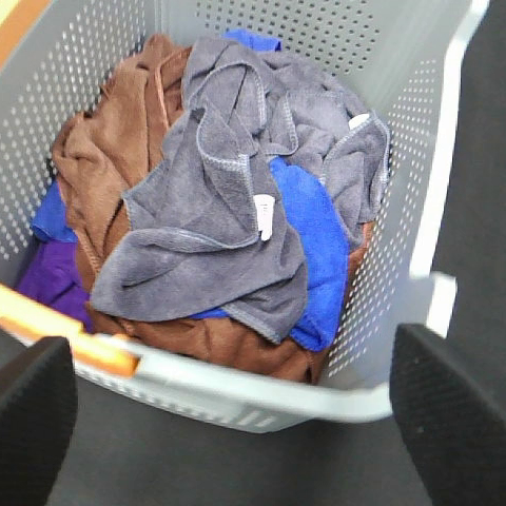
Query: In gripper coordinates, how is the grey perforated basket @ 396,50 offset from the fingertips, in millimeters? Number only. Count right and up and forward as positive.
Result: [151, 57, 373]
Query: can u tell if the blue cloth @ 47,226 is left or right of gripper
Result: left
Query: right of the claw: the brown cloth @ 106,150?
Result: Nope
Query: Looking down the gripper's axis, how far ahead of the tips is the blue cloth @ 47,226, in millimeters? Number only.
Result: 268
